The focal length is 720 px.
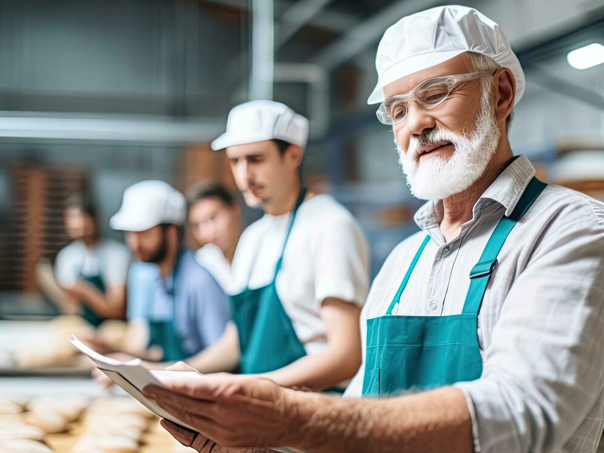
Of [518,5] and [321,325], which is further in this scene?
[518,5]

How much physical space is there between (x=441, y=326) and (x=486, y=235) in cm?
18

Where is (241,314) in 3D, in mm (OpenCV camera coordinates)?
(-181, 264, 2140)

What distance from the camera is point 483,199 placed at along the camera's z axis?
1.22 m

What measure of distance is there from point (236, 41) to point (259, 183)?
4184 millimetres

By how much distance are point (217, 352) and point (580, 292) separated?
66.2 inches

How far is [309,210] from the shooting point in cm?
208

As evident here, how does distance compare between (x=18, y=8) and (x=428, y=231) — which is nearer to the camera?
(x=428, y=231)

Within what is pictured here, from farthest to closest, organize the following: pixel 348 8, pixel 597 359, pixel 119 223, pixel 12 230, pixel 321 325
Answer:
pixel 348 8 > pixel 12 230 > pixel 119 223 > pixel 321 325 > pixel 597 359

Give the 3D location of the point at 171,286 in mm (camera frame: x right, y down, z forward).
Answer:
(-564, 259, 3086)

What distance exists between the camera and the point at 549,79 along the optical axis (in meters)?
5.40

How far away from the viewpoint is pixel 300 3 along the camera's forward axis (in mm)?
7573

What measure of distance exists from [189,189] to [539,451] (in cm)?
399

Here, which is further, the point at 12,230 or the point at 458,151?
the point at 12,230

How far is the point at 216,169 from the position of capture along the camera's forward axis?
4786 millimetres

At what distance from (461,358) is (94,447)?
1095mm

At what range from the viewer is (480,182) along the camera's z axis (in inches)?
50.6

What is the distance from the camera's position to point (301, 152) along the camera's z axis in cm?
220

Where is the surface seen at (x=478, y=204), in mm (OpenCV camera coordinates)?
(298, -37, 1226)

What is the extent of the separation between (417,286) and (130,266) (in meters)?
3.46

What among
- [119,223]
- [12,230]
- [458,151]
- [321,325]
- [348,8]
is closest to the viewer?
[458,151]

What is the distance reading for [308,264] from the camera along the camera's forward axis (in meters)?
1.99

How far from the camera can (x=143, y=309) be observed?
3781mm
